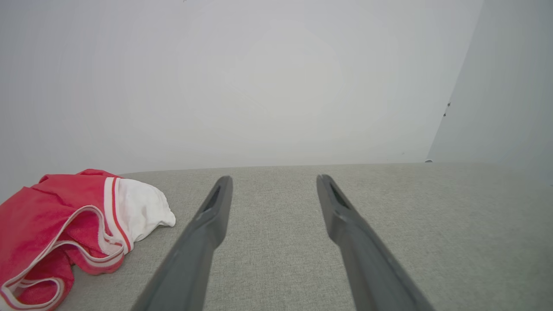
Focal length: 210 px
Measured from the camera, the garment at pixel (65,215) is 23 centimetres away.
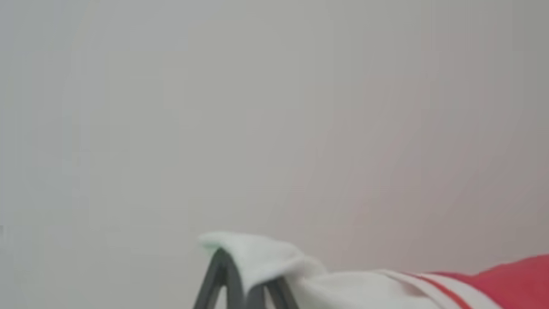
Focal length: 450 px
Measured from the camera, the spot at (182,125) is 28 centimetres away.
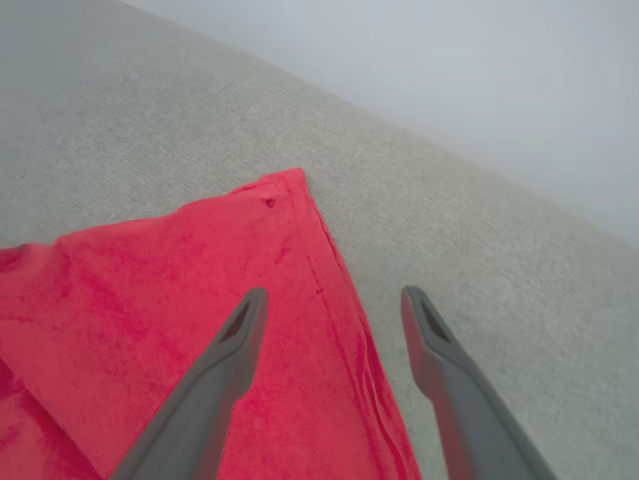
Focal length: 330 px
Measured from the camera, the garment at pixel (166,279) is 22 centimetres away.
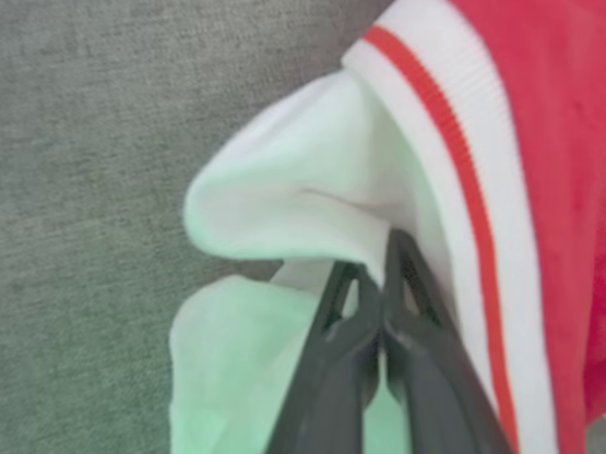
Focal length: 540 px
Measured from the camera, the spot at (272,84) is 13 centimetres away.
